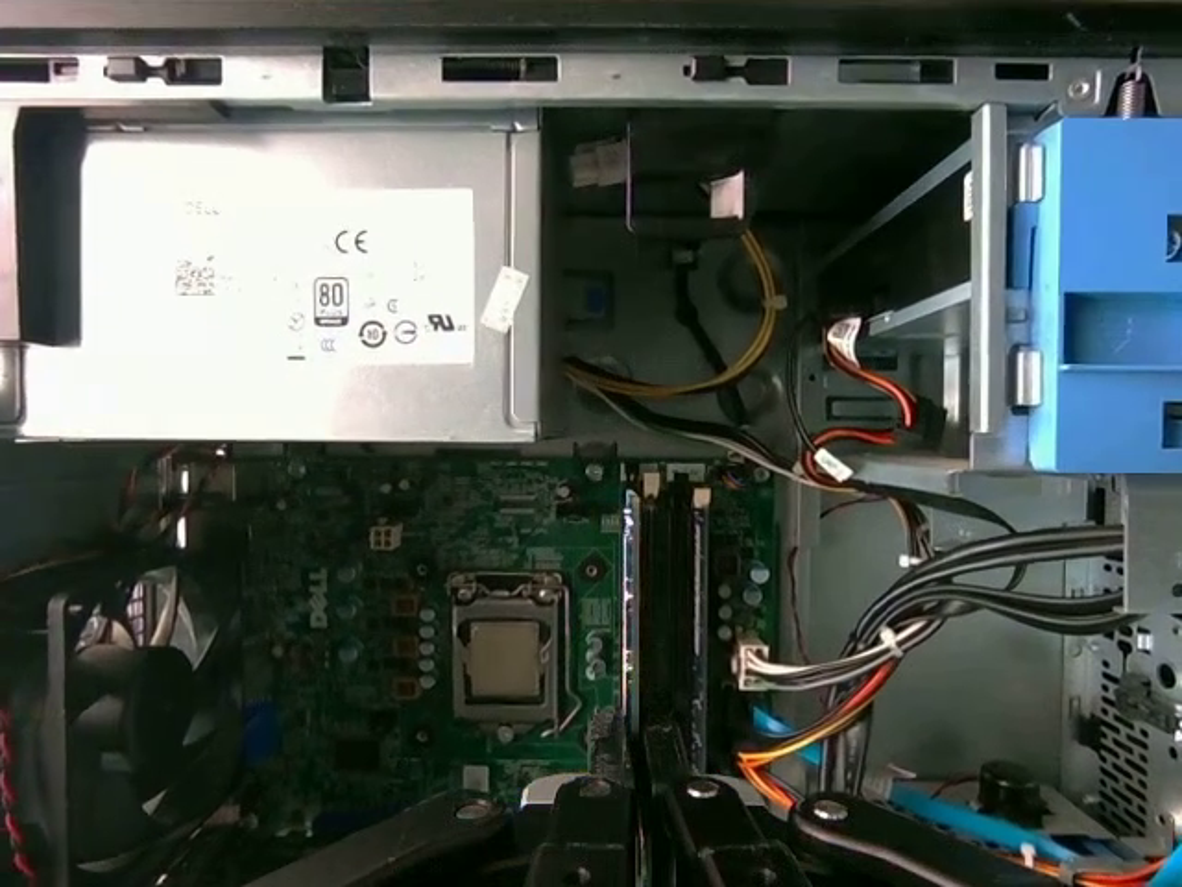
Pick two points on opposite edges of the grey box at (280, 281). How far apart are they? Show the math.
Physical size: about 7.8 cm
Edge pixels: (279, 439), (282, 119)
Apparent size = sqrt((282 - 279)^2 + (439 - 119)^2) = 320 px
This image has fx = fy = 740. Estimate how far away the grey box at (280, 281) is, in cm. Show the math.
Distance = focal length * physical size / apparent size = 740 * 7.8 / 320 = 18.0 cm
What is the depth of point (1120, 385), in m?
0.16
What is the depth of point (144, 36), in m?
0.17
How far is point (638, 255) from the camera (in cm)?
33.0
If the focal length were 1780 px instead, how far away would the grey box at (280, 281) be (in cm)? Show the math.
Distance = focal length * physical size / apparent size = 1780 * 7.8 / 320 = 43.4 cm
